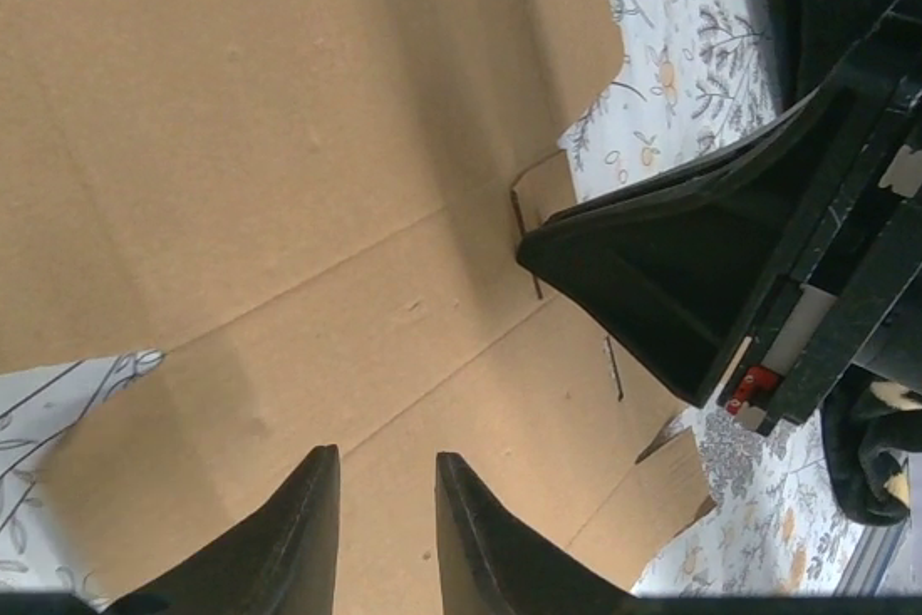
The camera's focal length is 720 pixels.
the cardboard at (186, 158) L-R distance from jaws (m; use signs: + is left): 0.048
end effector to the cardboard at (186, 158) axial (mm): 65
